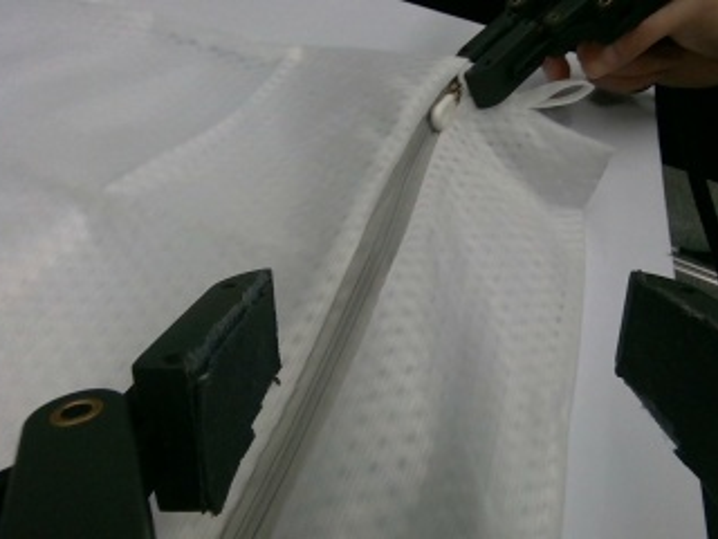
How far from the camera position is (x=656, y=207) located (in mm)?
248

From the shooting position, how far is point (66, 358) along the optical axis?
0.157m

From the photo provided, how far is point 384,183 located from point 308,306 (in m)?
0.065

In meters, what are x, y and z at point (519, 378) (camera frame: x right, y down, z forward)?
(0.058, 0.039, 0.171)

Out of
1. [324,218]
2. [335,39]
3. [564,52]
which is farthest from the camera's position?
[335,39]

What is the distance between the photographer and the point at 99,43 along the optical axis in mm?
276

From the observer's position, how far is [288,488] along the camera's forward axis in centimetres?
13.8

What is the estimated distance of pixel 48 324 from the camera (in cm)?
16.4

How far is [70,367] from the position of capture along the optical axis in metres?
0.156

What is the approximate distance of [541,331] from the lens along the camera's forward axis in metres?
0.186

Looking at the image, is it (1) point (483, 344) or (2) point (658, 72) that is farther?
(2) point (658, 72)

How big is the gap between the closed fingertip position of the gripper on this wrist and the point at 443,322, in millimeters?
66

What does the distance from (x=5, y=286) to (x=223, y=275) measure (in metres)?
0.068

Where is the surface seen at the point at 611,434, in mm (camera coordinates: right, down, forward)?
(88, 57, 161)

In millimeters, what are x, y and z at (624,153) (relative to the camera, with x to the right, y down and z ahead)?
(160, -70, 278)

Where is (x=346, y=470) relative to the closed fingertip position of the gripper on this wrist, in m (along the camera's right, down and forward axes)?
(-0.024, 0.051, 0.030)

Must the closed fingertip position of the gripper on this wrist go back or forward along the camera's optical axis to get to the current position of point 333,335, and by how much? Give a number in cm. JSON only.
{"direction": "forward", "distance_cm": 5.4}

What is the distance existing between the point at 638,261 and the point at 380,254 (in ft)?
0.417

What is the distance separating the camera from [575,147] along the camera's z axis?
23.4 cm

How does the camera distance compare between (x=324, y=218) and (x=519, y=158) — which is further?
(x=519, y=158)

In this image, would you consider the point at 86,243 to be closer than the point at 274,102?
Yes

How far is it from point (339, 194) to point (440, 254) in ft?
0.162

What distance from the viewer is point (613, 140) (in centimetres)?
28.6

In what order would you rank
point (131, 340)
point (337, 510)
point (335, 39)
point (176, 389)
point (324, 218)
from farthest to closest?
point (335, 39), point (324, 218), point (131, 340), point (337, 510), point (176, 389)

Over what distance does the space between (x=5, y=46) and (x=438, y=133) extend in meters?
0.222

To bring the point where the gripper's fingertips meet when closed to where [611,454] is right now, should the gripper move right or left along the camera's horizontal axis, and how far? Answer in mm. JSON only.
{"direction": "right", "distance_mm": 64}

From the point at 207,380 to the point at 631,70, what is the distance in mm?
290
